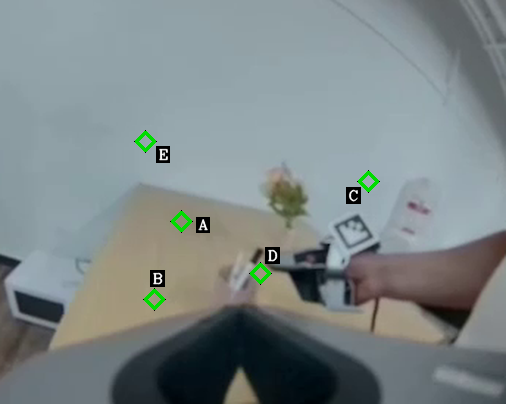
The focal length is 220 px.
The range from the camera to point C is 151 cm.
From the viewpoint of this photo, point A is 79 cm away.
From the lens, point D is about 63 cm away.
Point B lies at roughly 39 cm from the camera.
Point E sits 98 cm from the camera.
